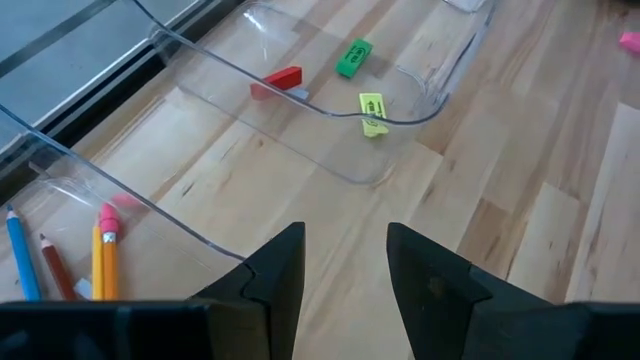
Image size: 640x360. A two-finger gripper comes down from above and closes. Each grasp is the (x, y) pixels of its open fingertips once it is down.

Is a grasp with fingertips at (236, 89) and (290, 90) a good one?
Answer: No

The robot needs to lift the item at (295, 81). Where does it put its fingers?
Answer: [[249, 96], [312, 79]]

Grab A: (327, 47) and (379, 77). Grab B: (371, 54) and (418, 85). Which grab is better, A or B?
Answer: A

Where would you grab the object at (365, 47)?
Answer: [[336, 52], [371, 69]]

